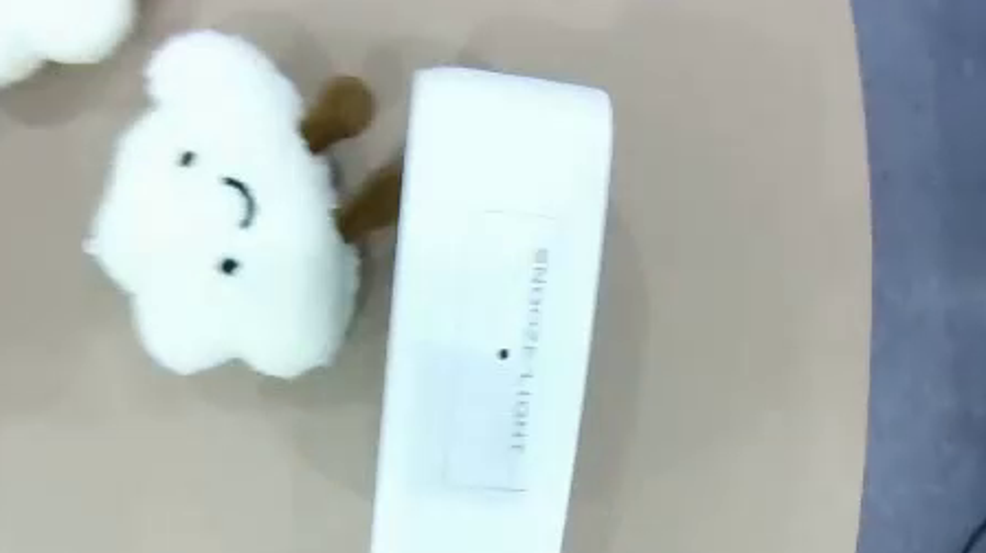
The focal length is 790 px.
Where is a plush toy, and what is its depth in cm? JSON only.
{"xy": [225, 231], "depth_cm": 21.1}
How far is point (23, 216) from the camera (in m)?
0.26
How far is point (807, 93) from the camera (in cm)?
23.2
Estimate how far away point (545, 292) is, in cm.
18.4
